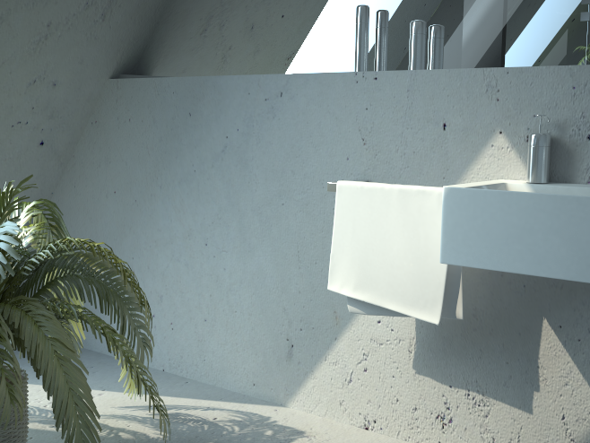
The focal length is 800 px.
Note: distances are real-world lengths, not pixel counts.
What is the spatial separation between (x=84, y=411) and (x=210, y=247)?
1.14 metres

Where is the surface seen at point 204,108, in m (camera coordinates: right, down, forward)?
(-0.35, -0.44, 3.09)

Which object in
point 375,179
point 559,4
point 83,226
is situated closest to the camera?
point 559,4

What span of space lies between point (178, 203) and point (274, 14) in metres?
0.84

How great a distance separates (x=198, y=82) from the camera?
3096 millimetres

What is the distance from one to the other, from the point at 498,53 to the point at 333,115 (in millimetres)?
582

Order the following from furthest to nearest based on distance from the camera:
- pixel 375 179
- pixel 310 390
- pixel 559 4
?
pixel 310 390, pixel 375 179, pixel 559 4

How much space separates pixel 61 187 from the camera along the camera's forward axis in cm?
366

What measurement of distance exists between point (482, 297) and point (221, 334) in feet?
3.65

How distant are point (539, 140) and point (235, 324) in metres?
1.39

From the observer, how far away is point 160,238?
130 inches

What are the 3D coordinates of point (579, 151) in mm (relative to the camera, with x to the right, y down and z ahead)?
(802, -199, 2260)

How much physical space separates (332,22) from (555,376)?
55.6 inches

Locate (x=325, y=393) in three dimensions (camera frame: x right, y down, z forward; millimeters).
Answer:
(107, 614, 2863)

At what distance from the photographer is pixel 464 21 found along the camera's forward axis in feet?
8.37

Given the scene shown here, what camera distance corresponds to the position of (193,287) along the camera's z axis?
10.5ft

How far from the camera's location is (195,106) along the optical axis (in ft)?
10.2

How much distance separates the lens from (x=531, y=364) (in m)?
2.40

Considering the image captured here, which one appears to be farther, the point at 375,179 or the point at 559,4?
the point at 375,179

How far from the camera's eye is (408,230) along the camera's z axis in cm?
237

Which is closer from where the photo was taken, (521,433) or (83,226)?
(521,433)

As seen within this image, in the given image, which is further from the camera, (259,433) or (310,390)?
(310,390)

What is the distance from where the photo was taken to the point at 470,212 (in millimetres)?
2042
